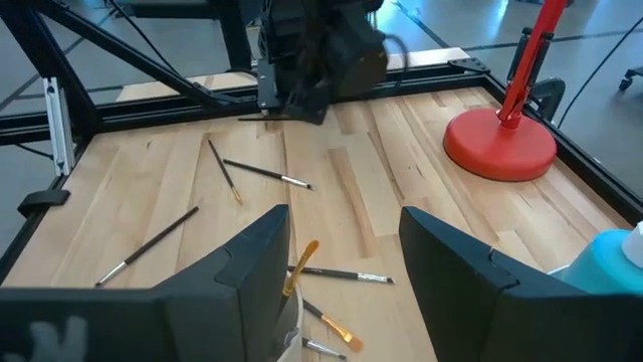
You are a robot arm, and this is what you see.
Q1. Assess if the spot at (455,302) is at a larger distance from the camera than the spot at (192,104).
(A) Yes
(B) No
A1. B

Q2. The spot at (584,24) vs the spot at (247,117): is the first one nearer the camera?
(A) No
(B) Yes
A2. A

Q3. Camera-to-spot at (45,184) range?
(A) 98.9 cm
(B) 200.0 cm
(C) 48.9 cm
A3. C

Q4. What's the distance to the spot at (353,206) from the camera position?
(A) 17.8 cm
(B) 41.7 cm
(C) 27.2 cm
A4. B

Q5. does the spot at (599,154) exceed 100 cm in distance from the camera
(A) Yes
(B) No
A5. A

